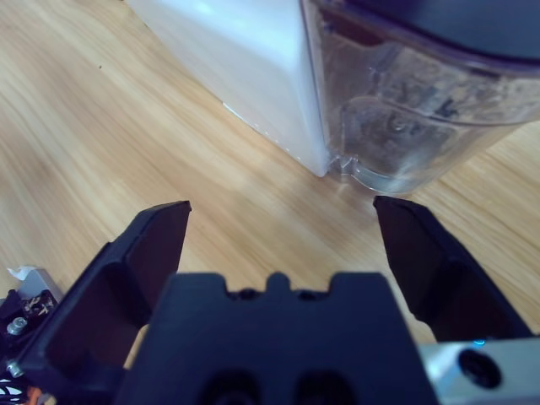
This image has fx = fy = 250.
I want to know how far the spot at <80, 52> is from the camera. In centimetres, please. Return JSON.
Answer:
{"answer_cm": 30.5}
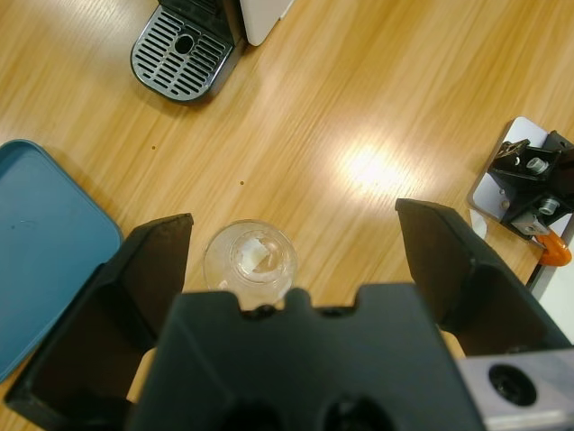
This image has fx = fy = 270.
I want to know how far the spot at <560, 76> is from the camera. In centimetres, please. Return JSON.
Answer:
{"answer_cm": 29.7}
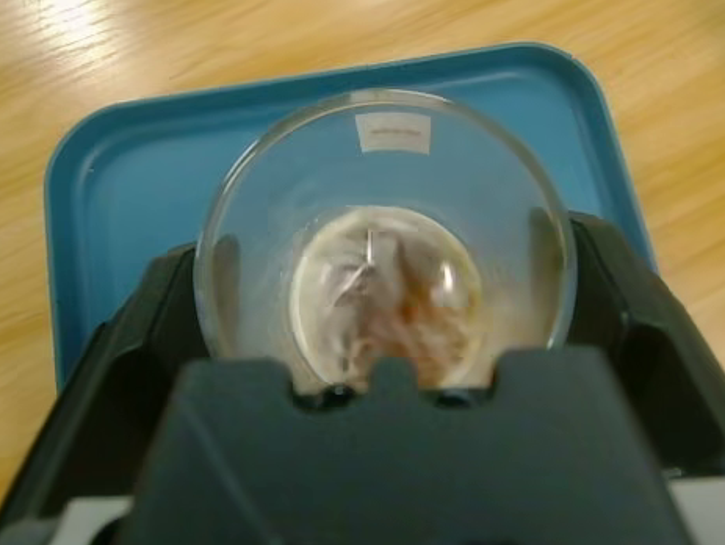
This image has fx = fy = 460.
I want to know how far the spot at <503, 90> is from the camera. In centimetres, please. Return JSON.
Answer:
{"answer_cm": 21.1}
